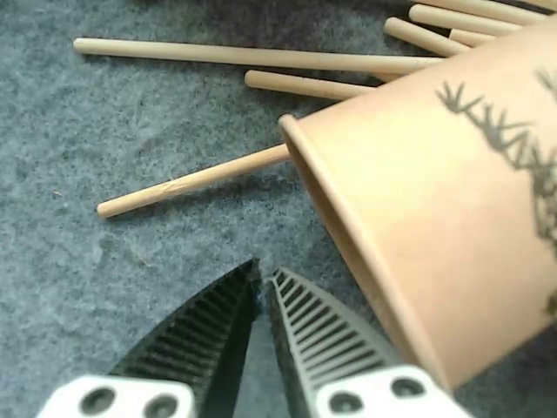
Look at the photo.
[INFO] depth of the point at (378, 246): 6.3 cm
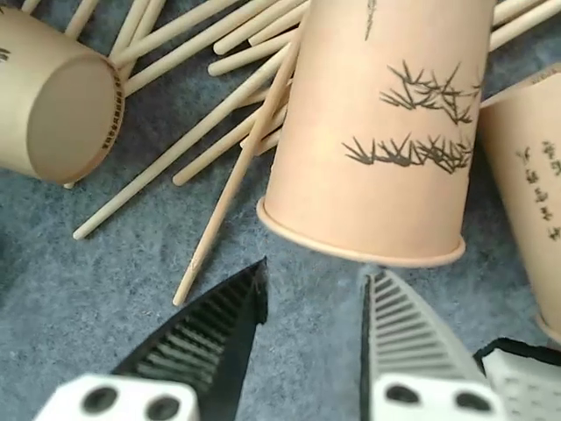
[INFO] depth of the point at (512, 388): 18.0 cm
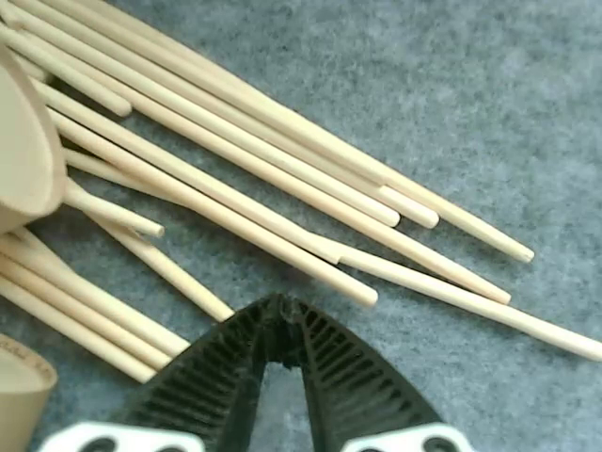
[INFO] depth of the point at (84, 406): 13.2 cm
